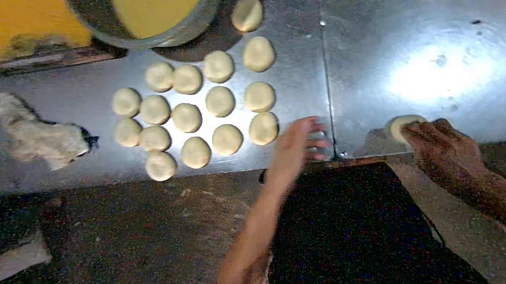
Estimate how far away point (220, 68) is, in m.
0.430
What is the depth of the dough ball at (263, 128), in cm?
44.3
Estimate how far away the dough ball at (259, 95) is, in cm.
43.2
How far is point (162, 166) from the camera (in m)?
0.477
